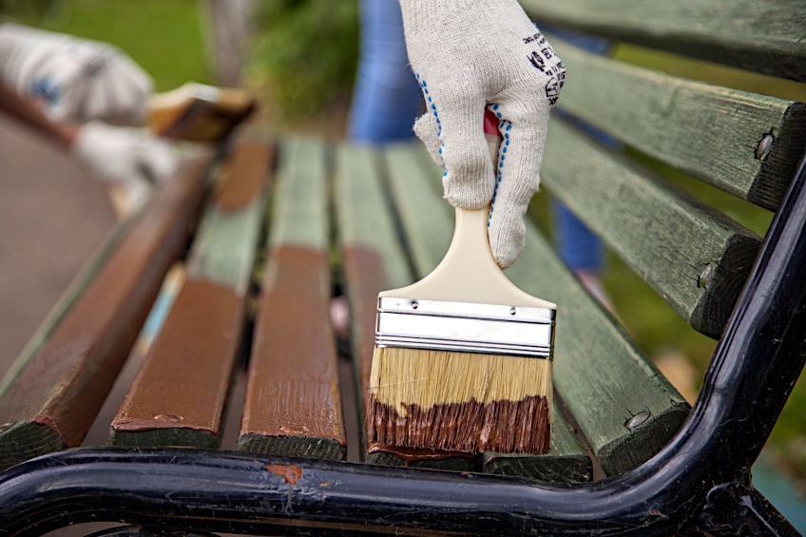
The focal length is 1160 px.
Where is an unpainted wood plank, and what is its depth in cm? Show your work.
Location: (431, 251)
Endpoints: (391, 145), (556, 473)
Apparent span = sqrt((556 - 391)^2 + (473 - 145)^2) = 367 px
Physical span ≈ 33.2 cm
Depth = focal length * physical span / apparent span = 1160 * 33.2 / 367 = 104.9 cm
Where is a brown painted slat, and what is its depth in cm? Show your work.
Location: (295, 321)
Endpoints: (292, 455), (300, 139)
Apparent span = sqrt((300 - 292)^2 + (455 - 139)^2) = 316 px
Physical span ≈ 22.1 cm
Depth = focal length * physical span / apparent span = 1160 * 22.1 / 316 = 81.1 cm
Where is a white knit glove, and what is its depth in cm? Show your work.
Location: (124, 159)
Endpoints: (76, 138), (169, 178)
Apparent span = sqrt((169 - 76)^2 + (178 - 138)^2) = 101 px
Physical span ≈ 12.4 cm
Depth = focal length * physical span / apparent span = 1160 * 12.4 / 101 = 142.4 cm
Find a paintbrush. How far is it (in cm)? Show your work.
Location: (463, 355)
Endpoints: (449, 450), (494, 119)
Apparent span = sqrt((494 - 449)^2 + (450 - 119)^2) = 334 px
Physical span ≈ 19.5 cm
Depth = focal length * physical span / apparent span = 1160 * 19.5 / 334 = 67.7 cm
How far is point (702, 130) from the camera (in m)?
0.773
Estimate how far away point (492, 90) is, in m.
0.693
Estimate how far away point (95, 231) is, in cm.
157.8
